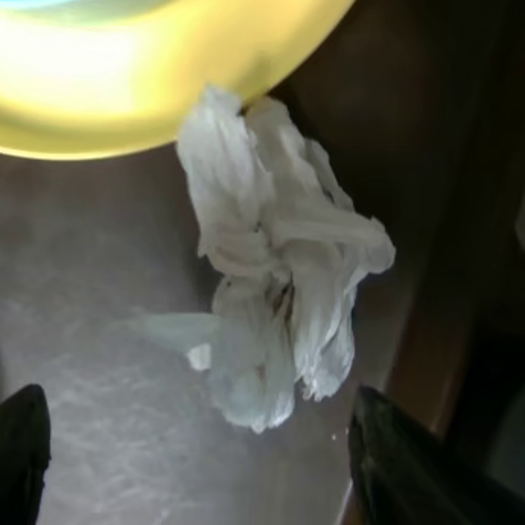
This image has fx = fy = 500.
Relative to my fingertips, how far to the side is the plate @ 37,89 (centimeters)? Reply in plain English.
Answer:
The lateral move that lines the hand up with the plate @ 37,89 is 4.9cm to the left.
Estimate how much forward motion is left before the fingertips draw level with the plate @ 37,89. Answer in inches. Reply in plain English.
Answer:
For the fingertips to be even with the plate @ 37,89, the arm must advance 3.5in.
